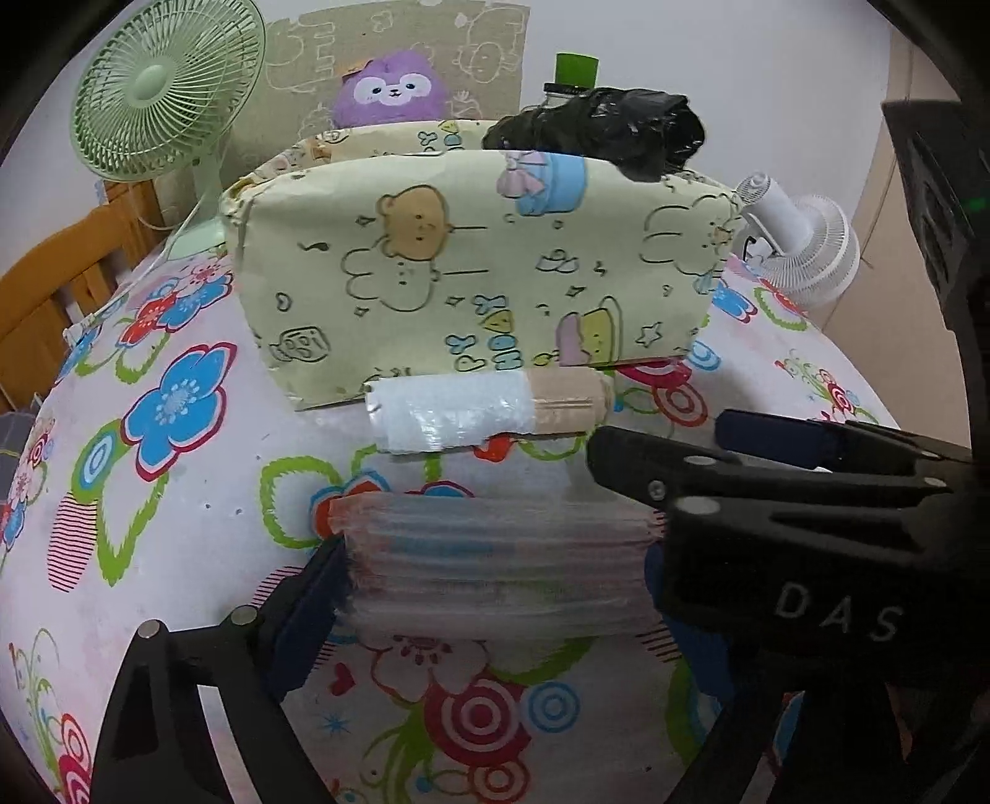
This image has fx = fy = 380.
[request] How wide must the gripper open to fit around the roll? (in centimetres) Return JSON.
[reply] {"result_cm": 2.5}
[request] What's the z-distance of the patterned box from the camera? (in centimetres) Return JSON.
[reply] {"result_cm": 11.3}
